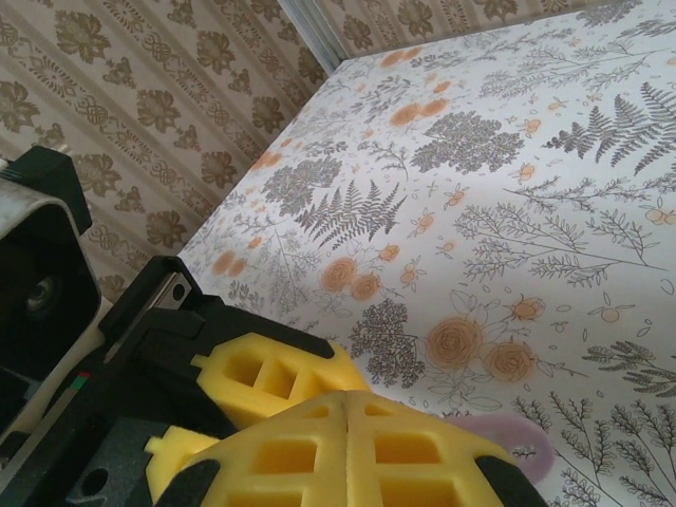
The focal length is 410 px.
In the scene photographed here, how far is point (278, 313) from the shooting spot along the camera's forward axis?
42.5 cm

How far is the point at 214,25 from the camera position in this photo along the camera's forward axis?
0.69m

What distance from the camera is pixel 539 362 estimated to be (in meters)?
0.25

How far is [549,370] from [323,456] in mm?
224

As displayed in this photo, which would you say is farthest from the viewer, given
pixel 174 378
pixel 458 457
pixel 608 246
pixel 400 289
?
pixel 400 289

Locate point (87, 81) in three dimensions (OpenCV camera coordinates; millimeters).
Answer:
(-374, -252, 601)

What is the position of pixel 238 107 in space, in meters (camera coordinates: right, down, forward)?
(-0.187, -0.265, 0.745)

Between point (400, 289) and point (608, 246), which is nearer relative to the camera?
point (608, 246)

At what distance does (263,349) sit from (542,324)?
20.9 cm

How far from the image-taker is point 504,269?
30.4 cm

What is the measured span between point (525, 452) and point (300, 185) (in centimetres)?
42.4

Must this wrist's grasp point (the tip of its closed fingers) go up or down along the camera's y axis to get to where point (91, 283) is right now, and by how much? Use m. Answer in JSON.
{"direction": "up", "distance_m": 0.028}

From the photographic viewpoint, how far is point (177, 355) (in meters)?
0.12

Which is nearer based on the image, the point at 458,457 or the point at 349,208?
the point at 458,457

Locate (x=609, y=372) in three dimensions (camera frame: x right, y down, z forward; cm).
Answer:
(14.9, 6.6, 22.7)

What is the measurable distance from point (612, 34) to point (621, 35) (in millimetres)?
11

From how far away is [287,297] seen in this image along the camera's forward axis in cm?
43.2

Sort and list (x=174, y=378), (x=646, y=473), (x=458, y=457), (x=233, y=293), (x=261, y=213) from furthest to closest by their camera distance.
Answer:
(x=261, y=213) > (x=233, y=293) > (x=646, y=473) > (x=174, y=378) > (x=458, y=457)

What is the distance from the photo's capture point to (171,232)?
0.72 meters

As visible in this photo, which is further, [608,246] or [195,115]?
[195,115]

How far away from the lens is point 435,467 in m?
0.06

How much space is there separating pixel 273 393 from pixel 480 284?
0.754ft

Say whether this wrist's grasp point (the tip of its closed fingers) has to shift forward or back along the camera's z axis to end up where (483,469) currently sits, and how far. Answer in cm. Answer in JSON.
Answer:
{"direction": "back", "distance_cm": 3.4}

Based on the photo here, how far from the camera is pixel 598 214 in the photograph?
0.29 meters

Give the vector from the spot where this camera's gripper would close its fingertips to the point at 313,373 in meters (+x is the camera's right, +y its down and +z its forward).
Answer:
(-0.009, -0.001, 0.025)

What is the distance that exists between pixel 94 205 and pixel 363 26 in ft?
1.79

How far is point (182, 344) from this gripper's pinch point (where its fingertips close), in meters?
0.06
